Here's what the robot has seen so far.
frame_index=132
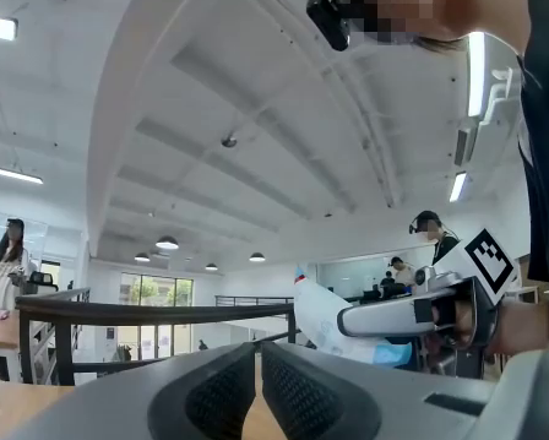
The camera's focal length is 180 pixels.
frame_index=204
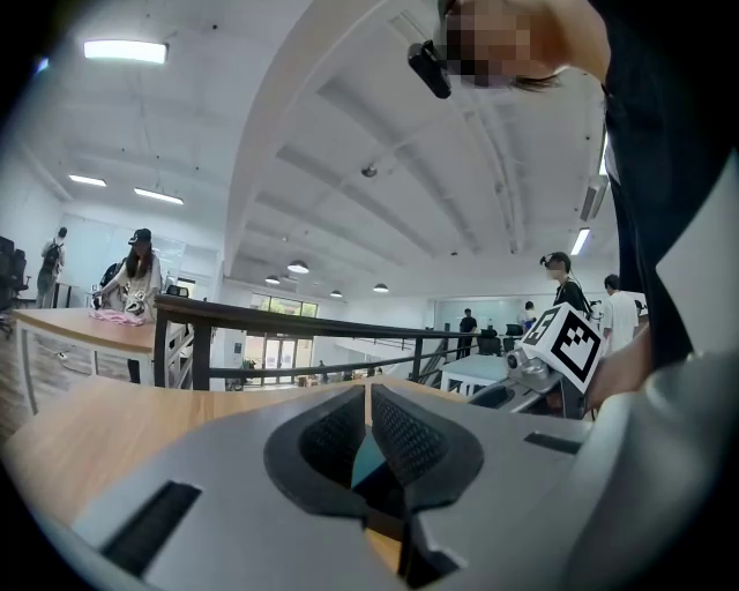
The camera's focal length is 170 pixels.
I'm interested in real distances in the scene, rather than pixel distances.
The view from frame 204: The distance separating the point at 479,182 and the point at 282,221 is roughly 4.95m.
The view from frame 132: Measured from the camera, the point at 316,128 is 3.16m away.
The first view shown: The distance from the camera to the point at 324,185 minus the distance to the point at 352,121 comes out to 1.82m.
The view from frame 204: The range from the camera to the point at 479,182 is 2.65m.
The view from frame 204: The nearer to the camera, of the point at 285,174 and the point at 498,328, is the point at 285,174.
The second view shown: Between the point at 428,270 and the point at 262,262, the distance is 6.93m.
